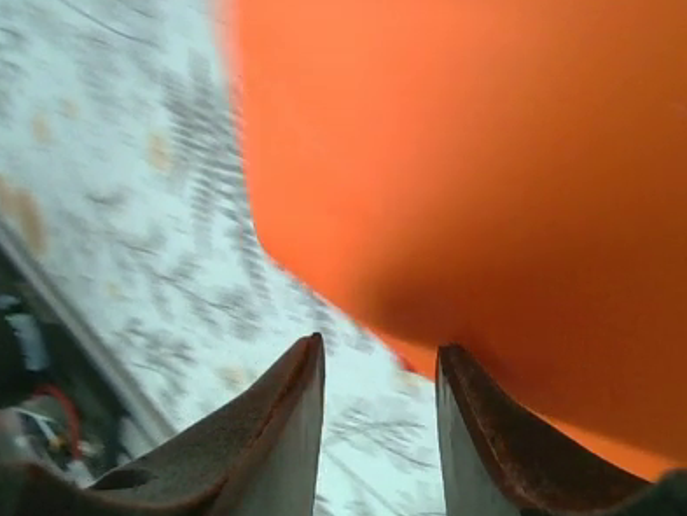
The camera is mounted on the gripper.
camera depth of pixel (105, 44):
292 millimetres
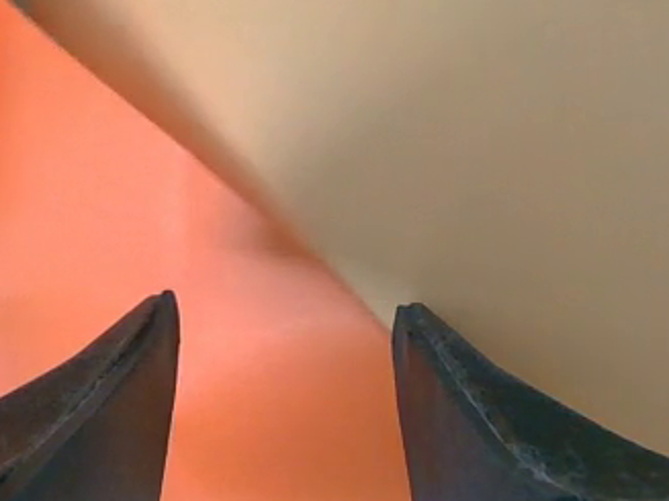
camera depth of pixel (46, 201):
190 millimetres
